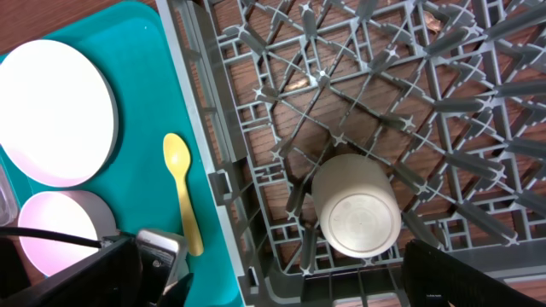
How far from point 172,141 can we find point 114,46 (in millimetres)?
143

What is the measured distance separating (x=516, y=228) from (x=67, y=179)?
536 mm

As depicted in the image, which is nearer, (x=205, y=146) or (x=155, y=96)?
(x=205, y=146)

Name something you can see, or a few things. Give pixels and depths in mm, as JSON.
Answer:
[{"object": "cup", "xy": [356, 207], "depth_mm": 195}, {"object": "grey rack", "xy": [409, 78], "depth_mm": 276}, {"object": "yellow spoon", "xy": [181, 196], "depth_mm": 344}]

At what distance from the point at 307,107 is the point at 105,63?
0.262 meters

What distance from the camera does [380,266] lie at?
0.982ft

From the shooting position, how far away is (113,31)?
13.37 inches

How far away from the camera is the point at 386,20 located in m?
0.274

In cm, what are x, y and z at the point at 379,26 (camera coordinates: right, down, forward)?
(10.5, -12.1, 26.6)

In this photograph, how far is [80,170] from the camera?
0.372 metres

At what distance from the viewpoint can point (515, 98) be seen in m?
0.257

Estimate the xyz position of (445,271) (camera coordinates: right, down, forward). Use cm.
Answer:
(4.6, 3.2, 7.2)

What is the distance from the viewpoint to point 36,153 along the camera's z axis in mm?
382

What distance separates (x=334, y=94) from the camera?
298 millimetres

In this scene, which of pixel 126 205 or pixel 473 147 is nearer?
pixel 473 147

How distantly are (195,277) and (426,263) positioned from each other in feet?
1.149

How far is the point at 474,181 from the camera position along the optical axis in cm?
27.8

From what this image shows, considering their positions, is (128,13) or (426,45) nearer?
(426,45)
